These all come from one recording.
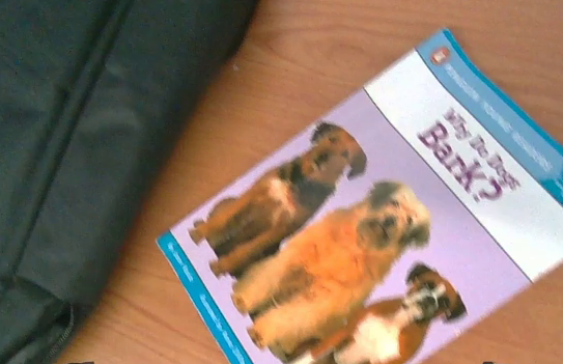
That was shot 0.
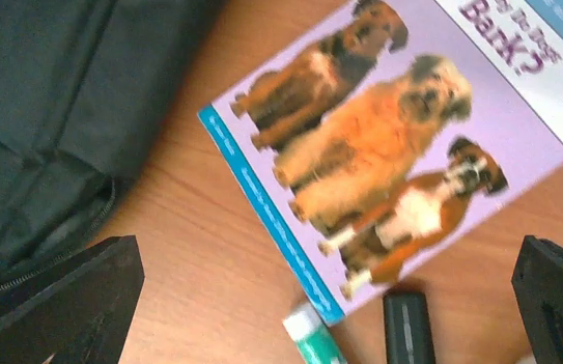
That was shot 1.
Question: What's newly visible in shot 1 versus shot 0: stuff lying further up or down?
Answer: down

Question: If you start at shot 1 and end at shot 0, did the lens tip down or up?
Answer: up

